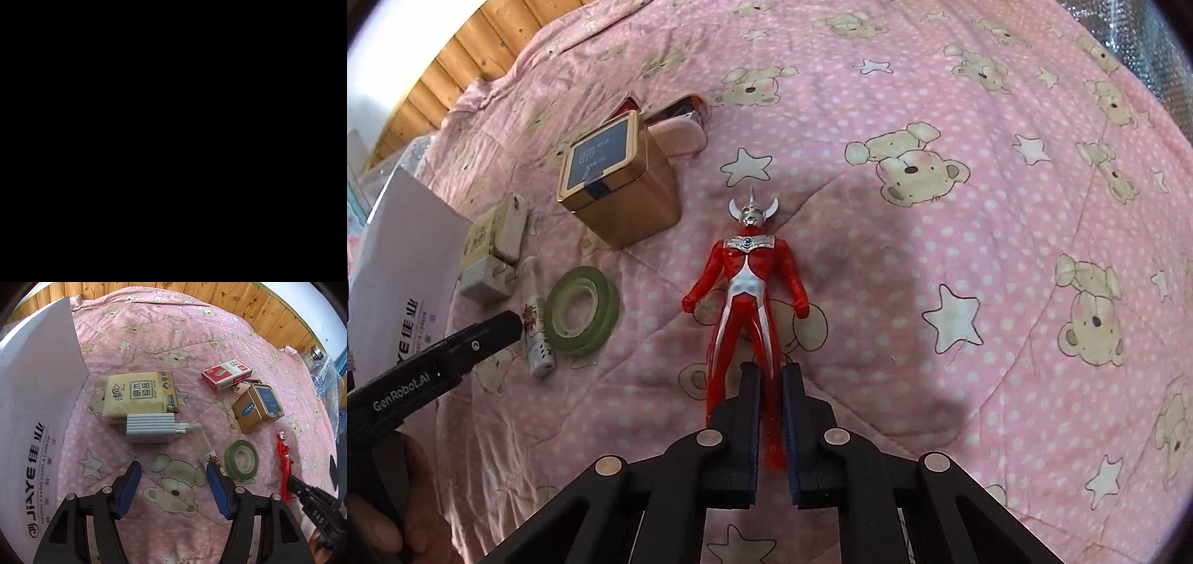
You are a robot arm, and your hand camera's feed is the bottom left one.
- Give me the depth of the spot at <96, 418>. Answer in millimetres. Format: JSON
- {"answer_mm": 129}
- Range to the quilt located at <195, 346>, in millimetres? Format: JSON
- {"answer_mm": 215}
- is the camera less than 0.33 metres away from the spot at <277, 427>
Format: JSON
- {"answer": true}
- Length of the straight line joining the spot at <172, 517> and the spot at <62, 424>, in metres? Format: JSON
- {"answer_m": 0.150}
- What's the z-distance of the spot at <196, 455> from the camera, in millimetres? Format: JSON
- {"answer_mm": 136}
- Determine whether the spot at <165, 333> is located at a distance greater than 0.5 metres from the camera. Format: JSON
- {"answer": false}
